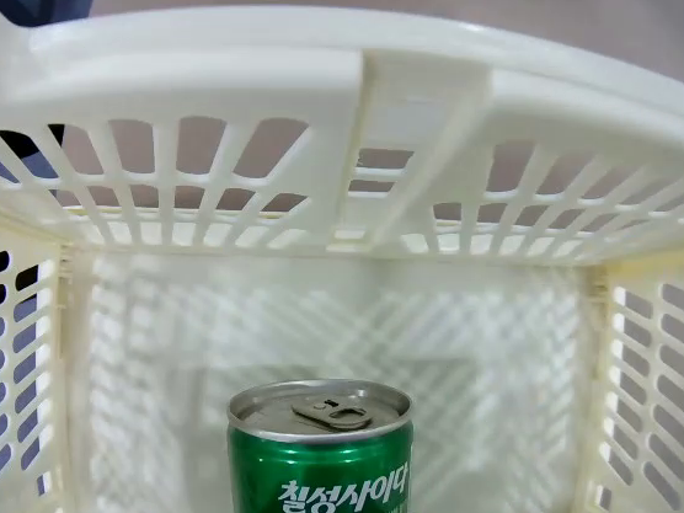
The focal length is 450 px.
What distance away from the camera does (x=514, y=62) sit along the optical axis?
0.160 ft

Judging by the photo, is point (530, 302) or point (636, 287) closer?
point (636, 287)

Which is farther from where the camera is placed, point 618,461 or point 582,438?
point 582,438

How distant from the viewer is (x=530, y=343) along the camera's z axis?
0.601ft

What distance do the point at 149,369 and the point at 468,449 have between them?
14.4 centimetres

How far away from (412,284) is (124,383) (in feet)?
0.428

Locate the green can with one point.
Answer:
[319,474]

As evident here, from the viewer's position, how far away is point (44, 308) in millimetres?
153

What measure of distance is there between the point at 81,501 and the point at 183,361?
0.100m

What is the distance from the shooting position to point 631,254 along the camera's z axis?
143mm

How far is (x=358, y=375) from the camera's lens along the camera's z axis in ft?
0.594

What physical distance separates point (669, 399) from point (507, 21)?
0.156 metres

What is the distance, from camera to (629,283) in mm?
152

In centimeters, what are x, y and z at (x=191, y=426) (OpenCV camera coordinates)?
(-6.7, 7.6, 18.1)

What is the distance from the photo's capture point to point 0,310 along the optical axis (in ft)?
0.398

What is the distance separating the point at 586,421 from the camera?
172 mm

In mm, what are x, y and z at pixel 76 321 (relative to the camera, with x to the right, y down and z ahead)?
(-113, 27, 165)
